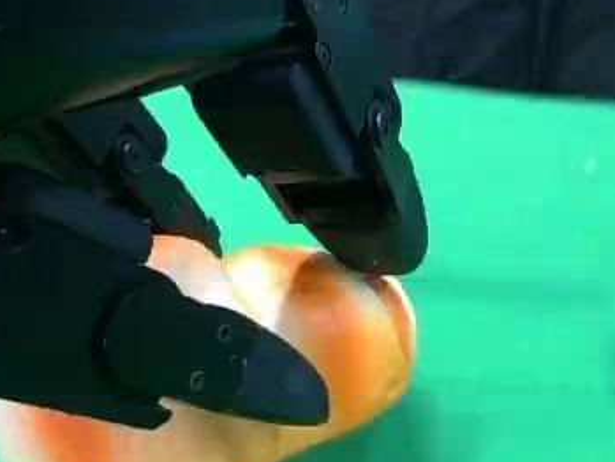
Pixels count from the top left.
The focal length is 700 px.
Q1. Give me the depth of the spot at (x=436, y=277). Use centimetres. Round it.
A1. 28 centimetres or so.

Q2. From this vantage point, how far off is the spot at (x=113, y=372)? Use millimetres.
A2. The spot at (x=113, y=372) sits about 96 millimetres away.

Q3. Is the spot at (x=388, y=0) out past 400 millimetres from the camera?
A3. yes

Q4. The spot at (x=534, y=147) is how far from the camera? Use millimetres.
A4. Looks like 409 millimetres.

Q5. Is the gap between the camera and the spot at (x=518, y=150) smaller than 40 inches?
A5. yes

